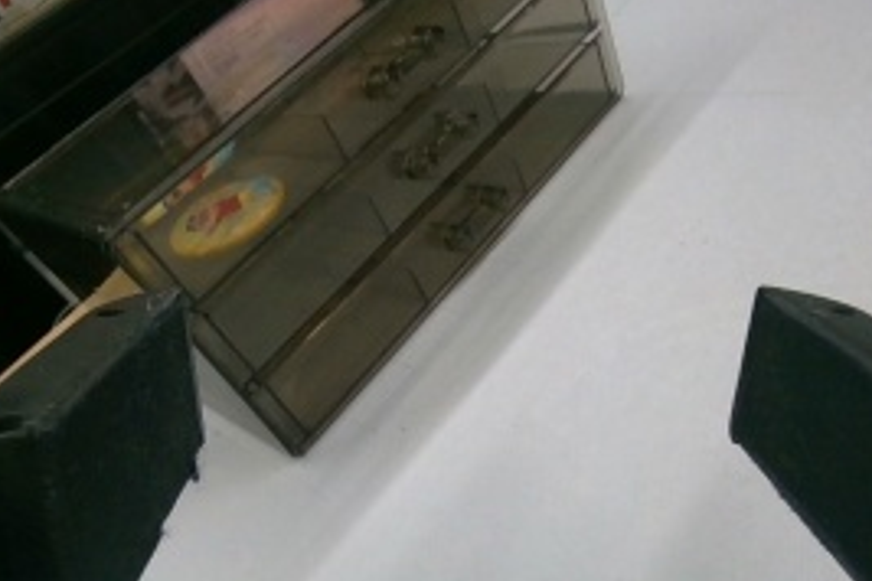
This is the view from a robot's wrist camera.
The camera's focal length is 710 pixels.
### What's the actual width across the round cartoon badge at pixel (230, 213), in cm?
1.8 cm

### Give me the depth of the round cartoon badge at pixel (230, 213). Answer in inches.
8.7 in

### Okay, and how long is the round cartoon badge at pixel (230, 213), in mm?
41 mm

